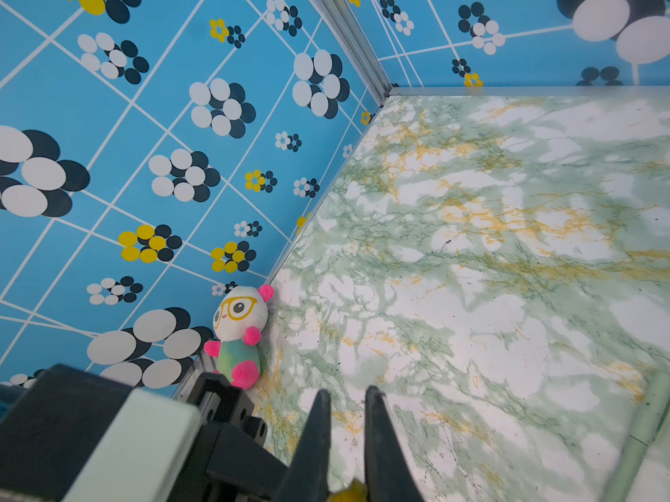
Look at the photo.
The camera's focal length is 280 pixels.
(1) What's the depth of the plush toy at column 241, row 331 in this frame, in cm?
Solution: About 53.9 centimetres
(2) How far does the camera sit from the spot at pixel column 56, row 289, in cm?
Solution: About 50.0 centimetres
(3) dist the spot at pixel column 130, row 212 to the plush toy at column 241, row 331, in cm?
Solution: About 28.6 centimetres
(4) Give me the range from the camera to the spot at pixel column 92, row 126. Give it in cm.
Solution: About 44.3 centimetres
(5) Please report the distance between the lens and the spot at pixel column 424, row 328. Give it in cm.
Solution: About 38.4 centimetres
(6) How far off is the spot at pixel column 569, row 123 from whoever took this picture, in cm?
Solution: About 36.7 centimetres
